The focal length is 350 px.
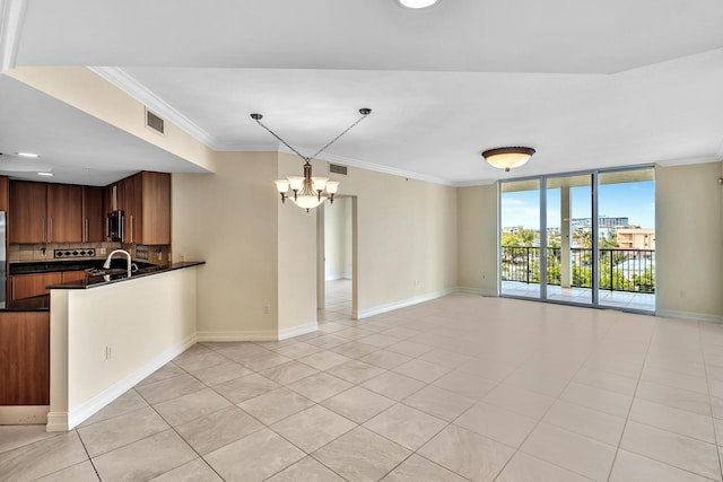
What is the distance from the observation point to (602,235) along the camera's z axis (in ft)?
22.7

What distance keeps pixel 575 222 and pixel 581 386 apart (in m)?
4.99

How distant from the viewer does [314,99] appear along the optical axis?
3.16 meters

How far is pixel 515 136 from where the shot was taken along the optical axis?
438 cm

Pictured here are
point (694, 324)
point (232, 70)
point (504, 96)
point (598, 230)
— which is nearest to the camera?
point (232, 70)

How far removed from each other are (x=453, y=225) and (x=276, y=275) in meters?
5.21

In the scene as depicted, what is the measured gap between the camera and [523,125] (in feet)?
13.0

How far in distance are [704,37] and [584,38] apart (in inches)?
19.1

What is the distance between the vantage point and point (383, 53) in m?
1.65

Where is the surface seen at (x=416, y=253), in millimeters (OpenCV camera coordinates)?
(1151, 261, 7250)

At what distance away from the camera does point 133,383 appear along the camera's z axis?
3389 millimetres

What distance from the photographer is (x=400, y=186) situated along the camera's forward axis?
22.4 ft

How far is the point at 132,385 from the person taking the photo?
3.36 meters

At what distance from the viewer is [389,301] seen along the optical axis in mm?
6578

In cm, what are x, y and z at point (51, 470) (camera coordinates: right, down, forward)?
(-195, 144, 217)

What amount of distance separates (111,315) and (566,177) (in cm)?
804

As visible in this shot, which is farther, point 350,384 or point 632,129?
point 632,129

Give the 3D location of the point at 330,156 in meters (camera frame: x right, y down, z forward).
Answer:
(-0.48, -1.30, 5.31)

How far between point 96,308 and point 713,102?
5956 millimetres

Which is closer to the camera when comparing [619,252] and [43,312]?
[43,312]

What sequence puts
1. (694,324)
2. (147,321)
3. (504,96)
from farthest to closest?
(694,324)
(147,321)
(504,96)

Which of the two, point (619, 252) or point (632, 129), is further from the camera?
point (619, 252)

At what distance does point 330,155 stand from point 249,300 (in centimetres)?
244
